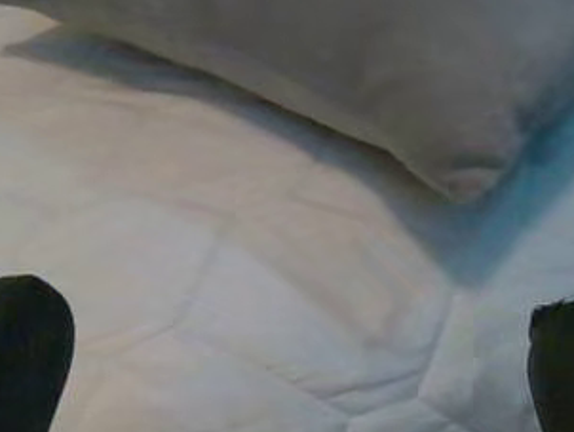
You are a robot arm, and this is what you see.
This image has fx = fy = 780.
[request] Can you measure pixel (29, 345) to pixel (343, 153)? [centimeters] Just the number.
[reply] 37
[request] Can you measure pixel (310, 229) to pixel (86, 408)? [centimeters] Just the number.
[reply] 15
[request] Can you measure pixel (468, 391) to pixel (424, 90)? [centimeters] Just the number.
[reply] 14
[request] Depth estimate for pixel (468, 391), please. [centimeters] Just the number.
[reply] 37
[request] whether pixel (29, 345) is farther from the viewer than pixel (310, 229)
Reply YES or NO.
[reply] NO
